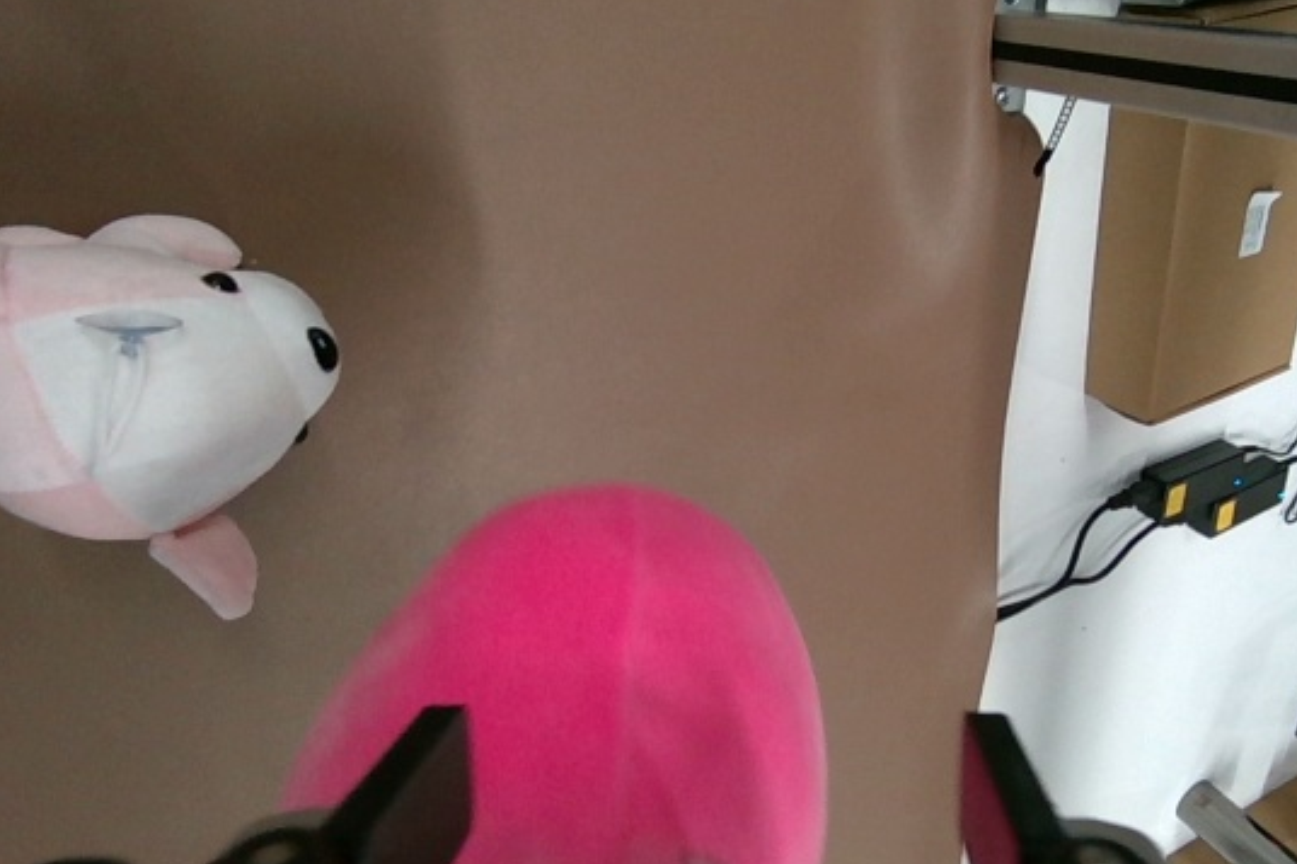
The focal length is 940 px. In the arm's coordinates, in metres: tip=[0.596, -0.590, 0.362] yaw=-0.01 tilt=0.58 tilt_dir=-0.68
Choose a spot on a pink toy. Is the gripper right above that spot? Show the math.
Pink toy: at (615, 642)
Spot straight below the gripper: (652, 672)
Offset right in the picture ~ -0.005 m
Offset up in the picture ~ 0.004 m
Picture right, in the arm's axes = (cos(yaw), sin(yaw)) = (cos(-0.01), sin(-0.01)) = (1.000, -0.010)
Picture up, in the arm's axes = (-sin(yaw), cos(yaw)) = (0.010, 1.000)
Move = offset right * picture right + offset up * picture up = -0.005 * (1.000, -0.010) + 0.004 * (0.010, 1.000) = (-0.005, 0.004) m
Goal = tip + move = (0.596, -0.590) + (-0.005, 0.004) = (0.591, -0.586) m
Distance to move = sqrt((-0.005)**2 + 0.004**2) = 0.006 m
Lined up (within 0.02 m)? 0.006 < 0.02, so yes
